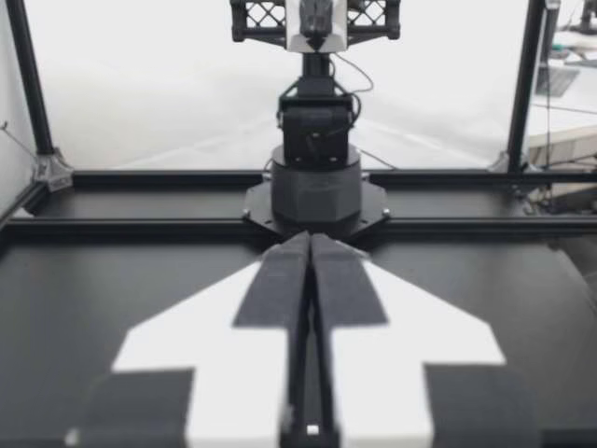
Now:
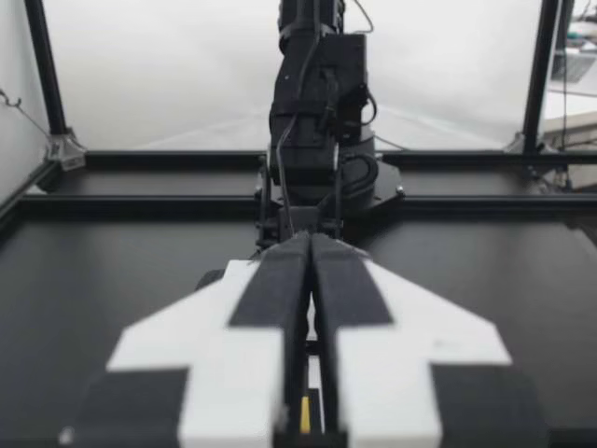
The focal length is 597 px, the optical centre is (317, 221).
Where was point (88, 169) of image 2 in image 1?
[75, 190]
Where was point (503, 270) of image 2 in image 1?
[487, 294]
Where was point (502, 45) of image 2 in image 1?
[486, 66]
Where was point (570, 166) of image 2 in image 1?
[554, 185]
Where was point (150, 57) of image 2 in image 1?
[137, 77]
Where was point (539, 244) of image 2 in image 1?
[523, 267]
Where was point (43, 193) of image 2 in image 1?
[30, 216]
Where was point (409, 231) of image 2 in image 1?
[395, 255]
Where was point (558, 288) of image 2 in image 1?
[540, 314]
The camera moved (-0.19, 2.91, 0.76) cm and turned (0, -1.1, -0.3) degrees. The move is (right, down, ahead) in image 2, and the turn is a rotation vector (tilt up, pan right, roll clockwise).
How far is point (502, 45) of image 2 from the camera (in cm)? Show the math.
Same point in image 1: (486, 66)
Lens distortion: small
With the camera's turn undone = (486, 66) rotated by (0, 1.1, 0.3) degrees = (499, 66)
Parallax in y = 66 - 45 = 21 px
Pixels from centre = 66 - 221 = -155 px
Depth = (focal length × move down - pixels from centre × move ahead) / parallax = (597 × 2.91 - (-155) × 0.76) / 21 = (1737.27 - (-117.8)) / 21 = 1855.07 / 21 = 88.3 cm
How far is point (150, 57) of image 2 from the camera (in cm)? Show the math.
Same point in image 1: (137, 77)
Lens distortion: small
With the camera's turn undone = (137, 77) rotated by (0, 1.1, 0.3) degrees = (150, 77)
Parallax in y = 77 - 57 = 20 px
Pixels from centre = 77 - 221 = -144 px
Depth = (focal length × move down - pixels from centre × move ahead) / parallax = (597 × 2.91 - (-144) × 0.76) / 20 = (1737.27 - (-109.44)) / 20 = 1846.71 / 20 = 92.3 cm
